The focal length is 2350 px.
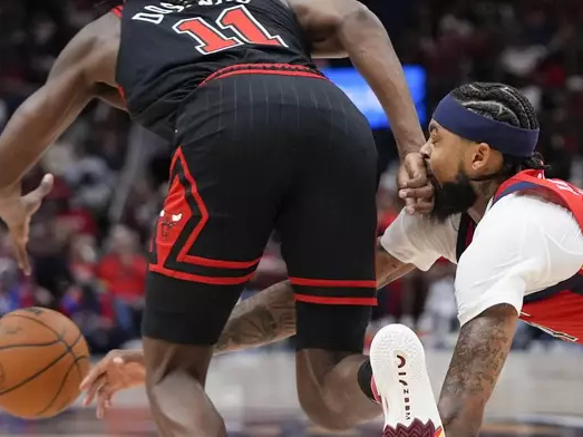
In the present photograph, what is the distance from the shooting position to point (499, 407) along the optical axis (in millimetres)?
15814

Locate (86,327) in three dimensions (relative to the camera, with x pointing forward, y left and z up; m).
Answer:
(21.65, 1.89, -1.00)

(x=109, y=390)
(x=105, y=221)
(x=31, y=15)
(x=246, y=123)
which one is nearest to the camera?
(x=246, y=123)

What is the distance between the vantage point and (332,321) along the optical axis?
7.63 m

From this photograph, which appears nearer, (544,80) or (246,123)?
(246,123)

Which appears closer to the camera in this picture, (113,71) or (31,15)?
(113,71)

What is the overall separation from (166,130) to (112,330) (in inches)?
554

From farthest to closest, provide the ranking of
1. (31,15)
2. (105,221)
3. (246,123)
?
(31,15) > (105,221) > (246,123)

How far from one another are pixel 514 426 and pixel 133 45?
6.34 meters

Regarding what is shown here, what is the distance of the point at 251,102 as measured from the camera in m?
7.31

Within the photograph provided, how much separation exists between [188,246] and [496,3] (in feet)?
84.9

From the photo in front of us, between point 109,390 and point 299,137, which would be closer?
point 299,137

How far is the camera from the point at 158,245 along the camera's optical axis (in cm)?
744

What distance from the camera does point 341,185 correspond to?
7421 mm

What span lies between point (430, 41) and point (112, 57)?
23.7m

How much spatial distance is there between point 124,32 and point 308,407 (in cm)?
140

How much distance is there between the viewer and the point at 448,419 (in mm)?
6072

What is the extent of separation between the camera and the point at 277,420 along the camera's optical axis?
14.6m

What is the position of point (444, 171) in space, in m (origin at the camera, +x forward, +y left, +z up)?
(7.11, -0.46, 0.14)

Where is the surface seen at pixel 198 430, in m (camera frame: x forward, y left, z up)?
(7.19, 0.28, -0.65)

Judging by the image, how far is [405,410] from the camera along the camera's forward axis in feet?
19.7

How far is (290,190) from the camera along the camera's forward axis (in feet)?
24.1

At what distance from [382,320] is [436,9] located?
1045cm
